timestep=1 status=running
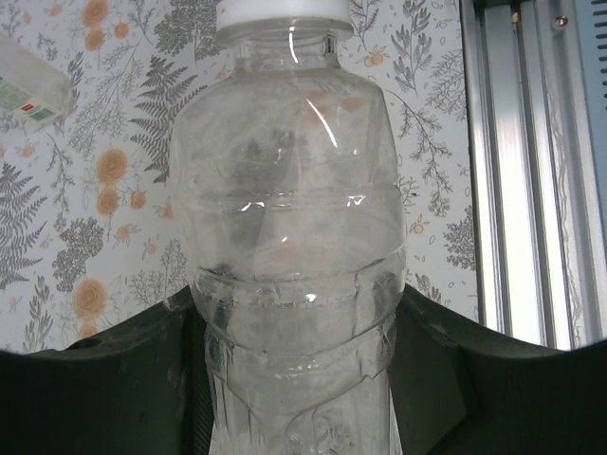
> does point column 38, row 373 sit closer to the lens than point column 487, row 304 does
yes
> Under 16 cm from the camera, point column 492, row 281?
no
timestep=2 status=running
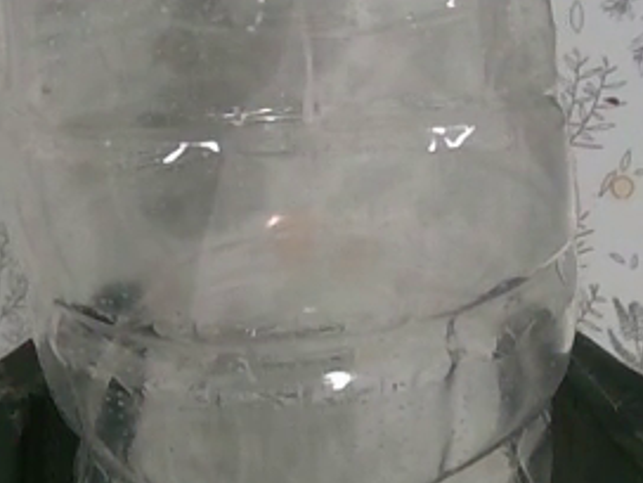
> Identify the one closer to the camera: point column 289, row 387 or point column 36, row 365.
point column 289, row 387
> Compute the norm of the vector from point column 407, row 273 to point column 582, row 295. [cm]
about 25.5 cm
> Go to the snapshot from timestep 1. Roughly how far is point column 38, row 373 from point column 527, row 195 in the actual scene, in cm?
about 34.2 cm
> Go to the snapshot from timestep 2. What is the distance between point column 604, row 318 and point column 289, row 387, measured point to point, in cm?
about 26.0 cm
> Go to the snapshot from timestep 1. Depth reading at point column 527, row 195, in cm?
about 30.3 cm
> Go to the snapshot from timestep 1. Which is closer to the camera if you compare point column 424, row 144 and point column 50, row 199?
point column 424, row 144
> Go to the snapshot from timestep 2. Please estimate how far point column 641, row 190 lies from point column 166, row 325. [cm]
about 27.2 cm
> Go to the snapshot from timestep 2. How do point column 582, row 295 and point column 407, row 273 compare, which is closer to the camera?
point column 407, row 273
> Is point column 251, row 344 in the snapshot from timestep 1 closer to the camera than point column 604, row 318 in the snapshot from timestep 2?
yes
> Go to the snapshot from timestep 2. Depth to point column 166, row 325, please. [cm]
about 7.8 cm
